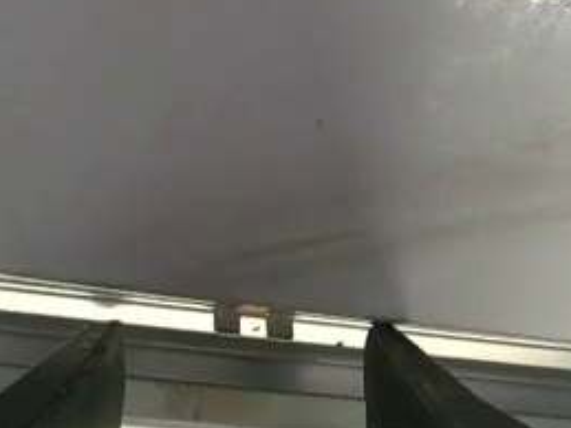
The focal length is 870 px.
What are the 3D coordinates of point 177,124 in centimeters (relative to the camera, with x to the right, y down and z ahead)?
(-1.3, -1.1, 10.5)

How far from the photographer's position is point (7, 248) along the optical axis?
4.63 inches

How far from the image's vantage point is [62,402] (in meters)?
0.110

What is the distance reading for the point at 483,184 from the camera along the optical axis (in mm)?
116

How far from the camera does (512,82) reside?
10.5 cm

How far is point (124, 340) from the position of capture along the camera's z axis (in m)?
0.150

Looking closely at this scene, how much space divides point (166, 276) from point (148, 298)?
11mm

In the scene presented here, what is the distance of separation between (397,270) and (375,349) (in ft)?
0.039

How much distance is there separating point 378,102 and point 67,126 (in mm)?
38

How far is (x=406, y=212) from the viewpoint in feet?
0.388

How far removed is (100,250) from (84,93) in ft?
0.087

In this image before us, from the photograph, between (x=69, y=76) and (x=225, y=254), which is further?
(x=225, y=254)

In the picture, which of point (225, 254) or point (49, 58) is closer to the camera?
point (49, 58)

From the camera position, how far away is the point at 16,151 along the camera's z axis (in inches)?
4.19

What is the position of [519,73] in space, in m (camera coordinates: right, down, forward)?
(0.028, -0.017, 0.104)

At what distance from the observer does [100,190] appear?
112mm

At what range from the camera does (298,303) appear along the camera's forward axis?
0.130 meters

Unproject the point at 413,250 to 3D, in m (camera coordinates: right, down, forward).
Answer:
(0.018, 0.005, 0.123)

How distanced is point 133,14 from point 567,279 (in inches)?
2.96
